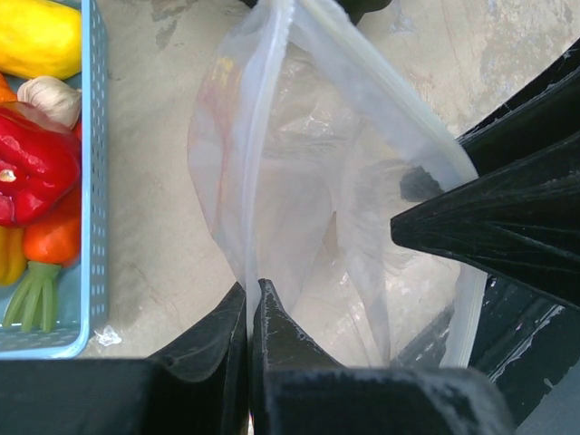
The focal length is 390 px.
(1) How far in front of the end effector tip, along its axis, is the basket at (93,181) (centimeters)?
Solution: Roughly 12.9 cm
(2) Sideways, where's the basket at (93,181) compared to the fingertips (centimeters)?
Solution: 12.6 cm to the left
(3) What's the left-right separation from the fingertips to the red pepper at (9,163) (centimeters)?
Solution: 15.5 cm to the left
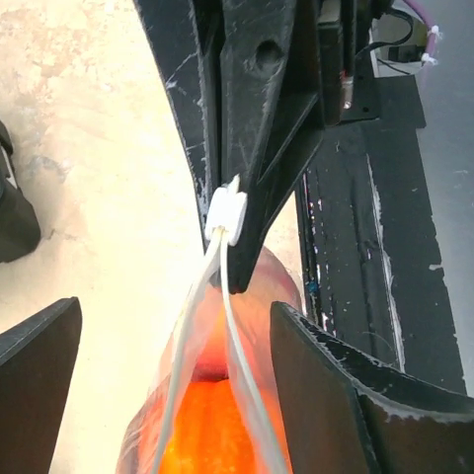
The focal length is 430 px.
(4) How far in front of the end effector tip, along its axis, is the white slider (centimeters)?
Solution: Roughly 2.0 cm
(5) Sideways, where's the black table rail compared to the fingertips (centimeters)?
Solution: 16.7 cm to the right
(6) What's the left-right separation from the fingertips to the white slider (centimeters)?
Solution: 1.8 cm to the right
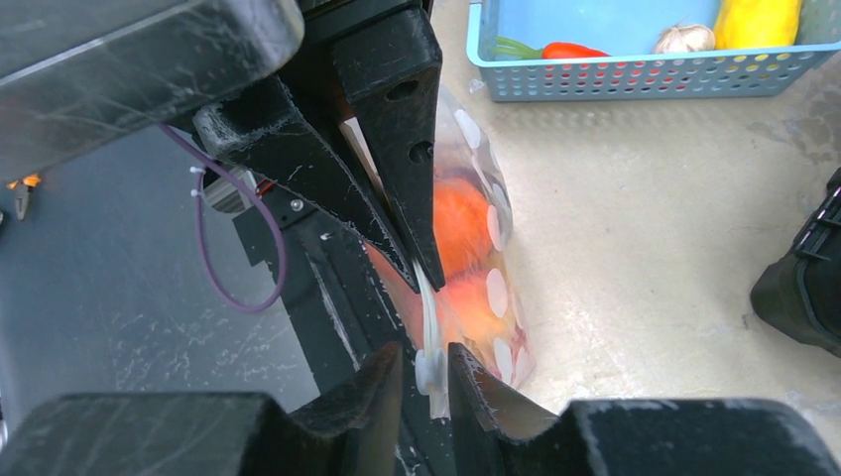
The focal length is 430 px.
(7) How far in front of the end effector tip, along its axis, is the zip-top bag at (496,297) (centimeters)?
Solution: Roughly 8.1 cm
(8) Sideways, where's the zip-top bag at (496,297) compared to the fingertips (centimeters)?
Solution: 4.3 cm to the right
